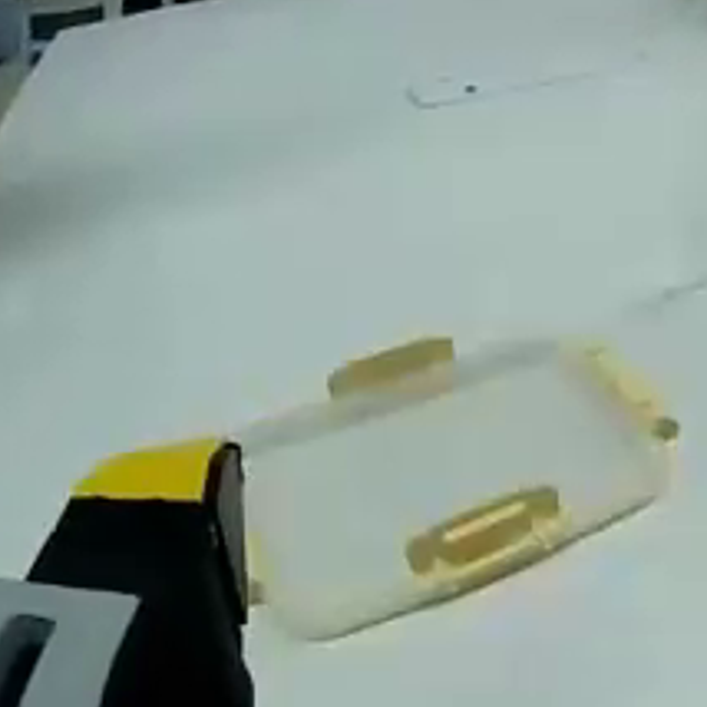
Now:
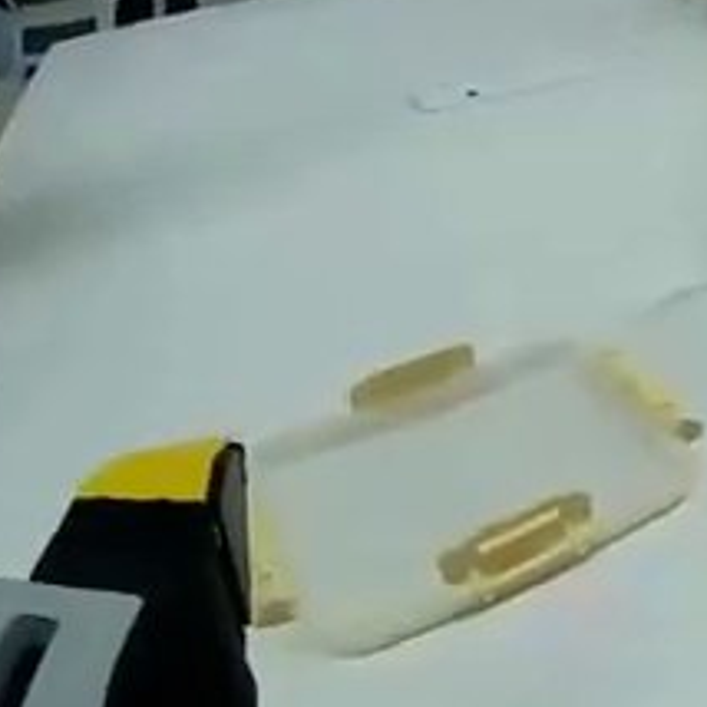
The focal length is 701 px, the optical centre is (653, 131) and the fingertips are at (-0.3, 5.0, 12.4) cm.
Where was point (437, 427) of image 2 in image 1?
[417, 417]
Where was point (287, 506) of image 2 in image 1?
[265, 492]
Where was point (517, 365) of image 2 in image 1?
[499, 360]
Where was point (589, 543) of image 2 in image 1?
[556, 538]
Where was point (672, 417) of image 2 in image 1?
[650, 416]
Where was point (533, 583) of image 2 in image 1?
[501, 574]
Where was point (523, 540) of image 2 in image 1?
[489, 531]
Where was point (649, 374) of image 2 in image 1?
[629, 373]
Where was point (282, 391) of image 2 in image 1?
[265, 380]
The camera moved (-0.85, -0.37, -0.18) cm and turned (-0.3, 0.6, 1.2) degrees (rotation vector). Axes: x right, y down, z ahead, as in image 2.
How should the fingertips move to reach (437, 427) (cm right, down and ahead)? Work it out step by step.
Same point in image 1: (417, 417)
Lens distortion: too large to triangulate
Depth by eye ≈ 28.0 cm
Right of the camera ≈ -9.6 cm
Down from the camera ≈ 13.1 cm
Offset = (right, down, depth) - fingertips = (-9.6, 13.1, 28.0) - (-0.3, 5.0, 12.4) = (-9.3, 8.1, 15.6) cm
Is that point where the fingertips would close? no
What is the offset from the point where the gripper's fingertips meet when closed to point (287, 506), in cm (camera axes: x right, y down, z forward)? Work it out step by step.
Same point in image 1: (265, 492)
Lens distortion: too large to triangulate
Depth by eye ≈ 22.6 cm
Right of the camera ≈ -14.8 cm
Down from the camera ≈ 15.2 cm
Offset = (right, down, depth) - fingertips = (-14.8, 15.2, 22.6) - (-0.3, 5.0, 12.4) = (-14.5, 10.2, 10.2) cm
Is that point where the fingertips would close? no
